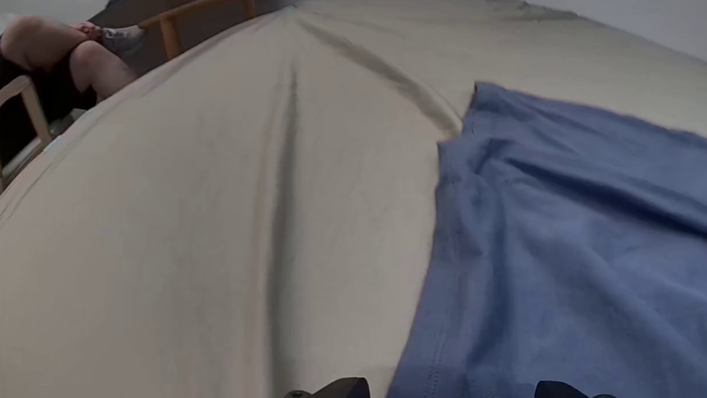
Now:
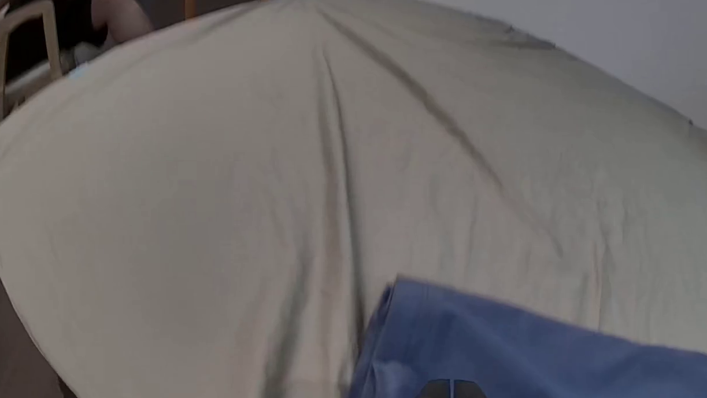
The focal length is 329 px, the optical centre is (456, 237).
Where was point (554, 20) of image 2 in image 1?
out of view
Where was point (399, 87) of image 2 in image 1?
[385, 87]
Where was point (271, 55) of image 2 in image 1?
[230, 83]
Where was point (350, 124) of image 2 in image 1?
[307, 157]
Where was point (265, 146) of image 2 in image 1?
[187, 217]
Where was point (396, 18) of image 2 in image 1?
[390, 12]
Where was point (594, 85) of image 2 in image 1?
[632, 50]
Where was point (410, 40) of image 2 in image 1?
[404, 31]
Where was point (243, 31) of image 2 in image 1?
[210, 62]
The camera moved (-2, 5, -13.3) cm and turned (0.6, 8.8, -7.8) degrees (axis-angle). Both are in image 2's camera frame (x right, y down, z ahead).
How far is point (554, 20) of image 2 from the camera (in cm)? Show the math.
Match in image 1: out of view, so can't triangulate
Depth by eye ≈ 110.5 cm
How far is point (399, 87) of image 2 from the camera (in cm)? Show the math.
Match in image 1: (385, 87)
Lens distortion: too large to triangulate
Depth by eye ≈ 44.7 cm
